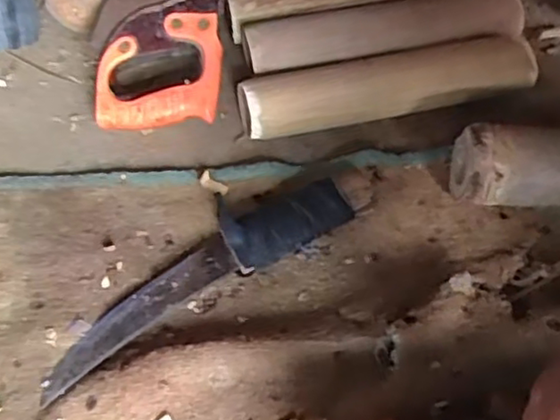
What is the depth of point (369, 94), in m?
0.585
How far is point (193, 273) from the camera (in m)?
0.503
